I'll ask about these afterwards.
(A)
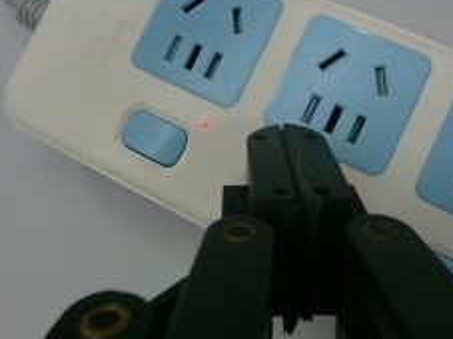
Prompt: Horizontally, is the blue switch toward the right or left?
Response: left

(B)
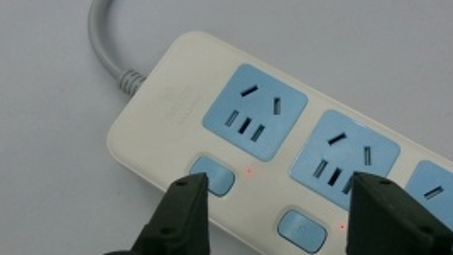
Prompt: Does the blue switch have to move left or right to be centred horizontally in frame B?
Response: left

